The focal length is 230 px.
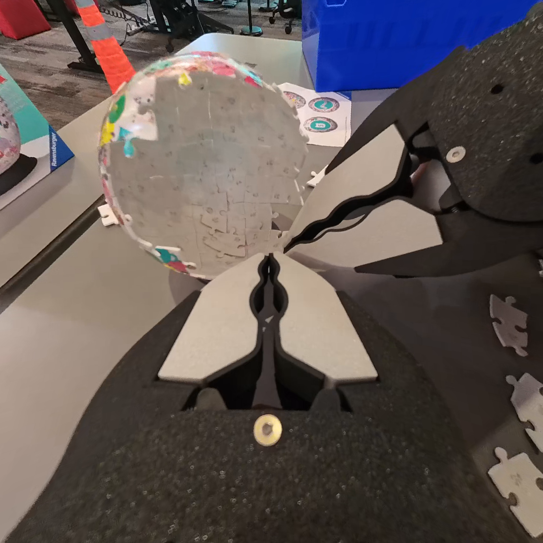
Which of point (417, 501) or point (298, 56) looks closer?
point (417, 501)

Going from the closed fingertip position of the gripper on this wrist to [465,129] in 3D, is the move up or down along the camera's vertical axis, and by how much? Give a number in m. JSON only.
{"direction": "up", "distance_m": 0.046}

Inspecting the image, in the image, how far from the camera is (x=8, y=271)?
0.206 m

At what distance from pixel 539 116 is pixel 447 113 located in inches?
1.09

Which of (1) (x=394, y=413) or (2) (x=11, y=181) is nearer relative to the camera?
(1) (x=394, y=413)

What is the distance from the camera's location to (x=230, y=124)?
4.76 inches

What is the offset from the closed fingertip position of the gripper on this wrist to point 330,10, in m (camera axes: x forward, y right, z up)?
(0.133, 0.073, 0.308)

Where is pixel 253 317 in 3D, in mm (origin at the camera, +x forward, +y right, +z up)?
(82, -7, -17)

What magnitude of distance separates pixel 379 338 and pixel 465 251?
0.055 meters

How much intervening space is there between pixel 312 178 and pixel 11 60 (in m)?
3.823

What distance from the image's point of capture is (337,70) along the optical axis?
335 mm

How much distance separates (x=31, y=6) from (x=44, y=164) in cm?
427.9

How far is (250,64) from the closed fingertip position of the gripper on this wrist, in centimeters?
46.8

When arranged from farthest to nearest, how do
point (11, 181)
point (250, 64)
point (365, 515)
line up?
point (250, 64)
point (11, 181)
point (365, 515)

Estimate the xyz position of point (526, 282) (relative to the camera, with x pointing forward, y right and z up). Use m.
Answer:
(0.186, 0.208, -0.009)

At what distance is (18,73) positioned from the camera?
207.2 cm

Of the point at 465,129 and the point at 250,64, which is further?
the point at 250,64

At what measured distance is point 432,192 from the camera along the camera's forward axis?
0.385 feet

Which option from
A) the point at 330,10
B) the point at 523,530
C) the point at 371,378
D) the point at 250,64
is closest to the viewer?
the point at 371,378

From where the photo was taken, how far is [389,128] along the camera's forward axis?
0.364 ft

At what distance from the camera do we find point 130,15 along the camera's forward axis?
2.624 meters

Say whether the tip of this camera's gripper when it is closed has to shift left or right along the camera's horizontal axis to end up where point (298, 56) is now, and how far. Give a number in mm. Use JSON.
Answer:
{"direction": "right", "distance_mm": 54}

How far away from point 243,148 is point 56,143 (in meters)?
0.286

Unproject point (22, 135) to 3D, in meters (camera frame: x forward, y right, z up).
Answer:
(0.244, -0.266, 0.145)

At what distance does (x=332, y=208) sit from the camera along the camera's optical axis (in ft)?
0.429

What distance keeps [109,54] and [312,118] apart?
5.532 ft

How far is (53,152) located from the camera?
27.2 cm
